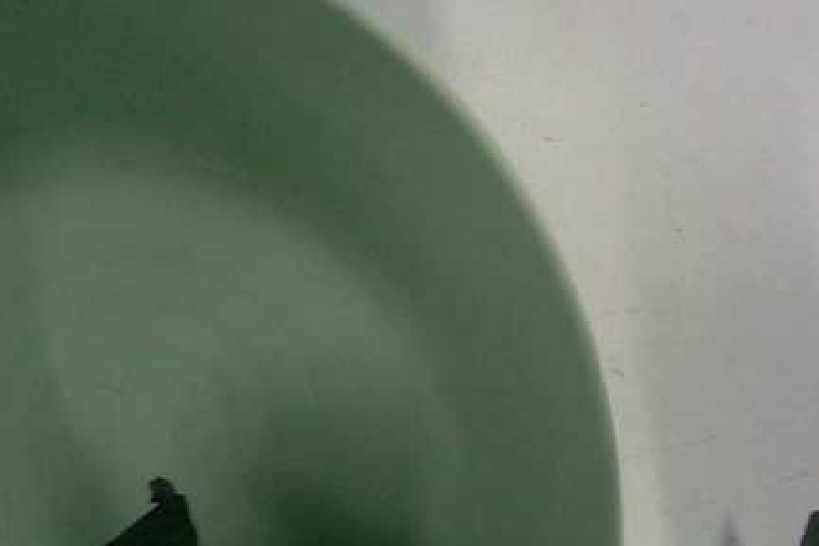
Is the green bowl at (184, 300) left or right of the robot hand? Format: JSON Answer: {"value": "left"}
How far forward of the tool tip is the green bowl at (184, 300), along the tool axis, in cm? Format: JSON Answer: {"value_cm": 2}
